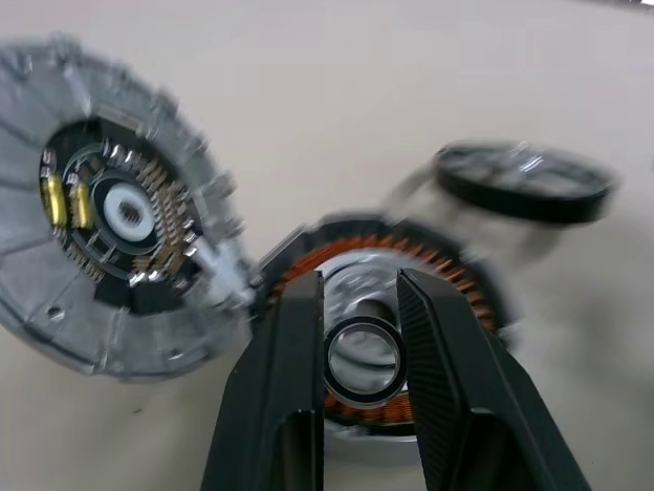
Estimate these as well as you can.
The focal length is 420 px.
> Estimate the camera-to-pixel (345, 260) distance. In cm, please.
about 15.9 centimeters
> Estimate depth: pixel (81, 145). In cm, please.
about 10.6 centimeters
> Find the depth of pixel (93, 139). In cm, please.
about 11.0 centimeters
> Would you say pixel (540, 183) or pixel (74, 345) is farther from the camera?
pixel (540, 183)
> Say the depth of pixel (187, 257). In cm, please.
about 12.9 centimeters
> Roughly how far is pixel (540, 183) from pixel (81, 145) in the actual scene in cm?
about 17.7 centimeters
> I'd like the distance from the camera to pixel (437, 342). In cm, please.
about 6.7 centimeters
